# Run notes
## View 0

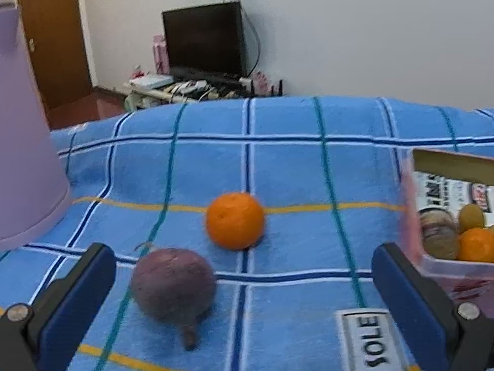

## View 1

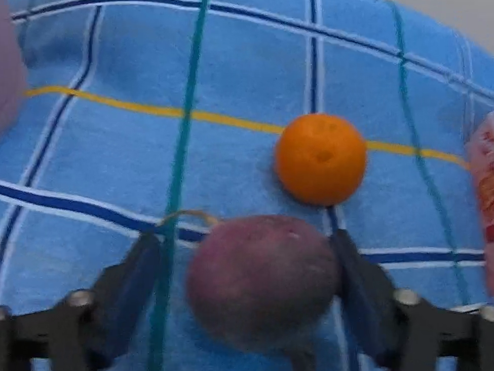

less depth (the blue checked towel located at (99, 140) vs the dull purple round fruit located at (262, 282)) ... The dull purple round fruit
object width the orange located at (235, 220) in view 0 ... 2 in
